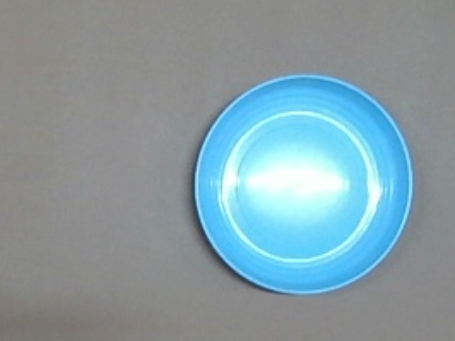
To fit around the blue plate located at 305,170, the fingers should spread 19.6 cm.
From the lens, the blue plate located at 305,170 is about 61.4 cm away.
